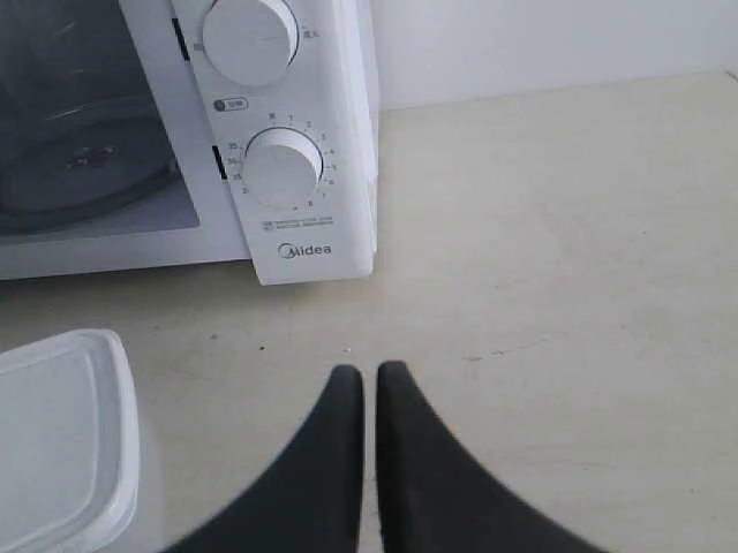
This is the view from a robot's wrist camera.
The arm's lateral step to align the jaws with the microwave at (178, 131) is 11.8 centimetres left.
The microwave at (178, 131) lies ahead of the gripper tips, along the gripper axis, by 26.4 centimetres.
